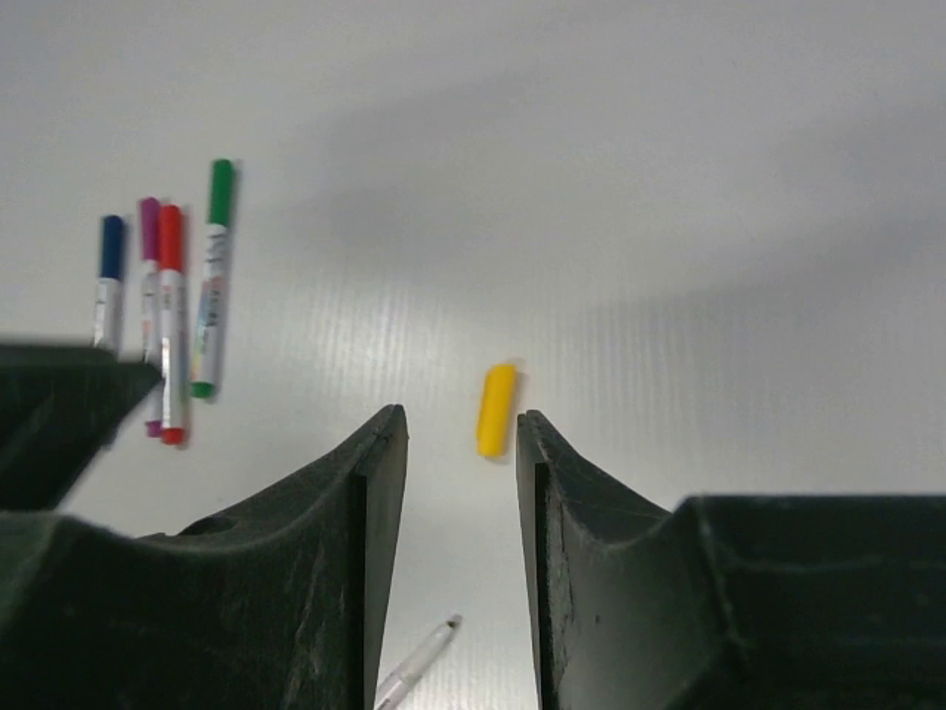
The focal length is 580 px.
Suppose the picture is reflected across a vertical line. Would the green cap near (222,170) then sit to the right or left of the yellow cap near (500,377)?
right
If the picture were mirrored horizontally, on which side of the green cap near (222,170) would the yellow cap near (500,377) show up, left or right?
left
